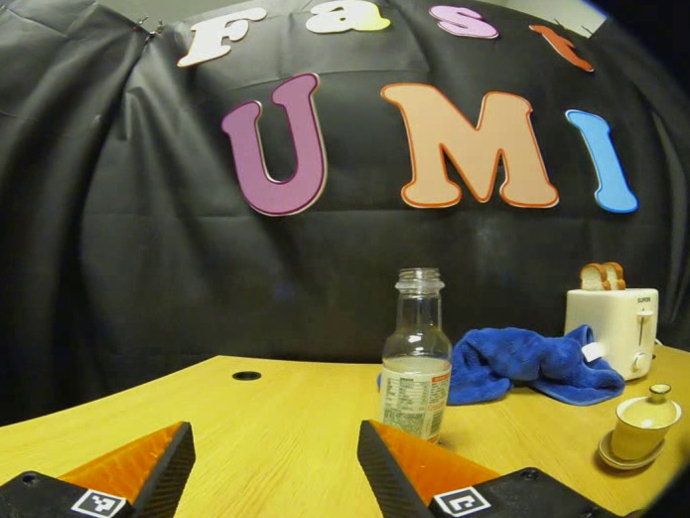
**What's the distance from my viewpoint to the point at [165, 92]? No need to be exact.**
70cm

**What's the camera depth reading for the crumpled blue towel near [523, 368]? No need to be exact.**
37cm

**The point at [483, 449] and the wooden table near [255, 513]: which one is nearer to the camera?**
the wooden table near [255, 513]

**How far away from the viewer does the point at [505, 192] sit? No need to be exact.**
58cm

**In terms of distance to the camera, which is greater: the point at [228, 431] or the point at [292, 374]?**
the point at [292, 374]

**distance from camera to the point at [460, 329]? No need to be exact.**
57cm

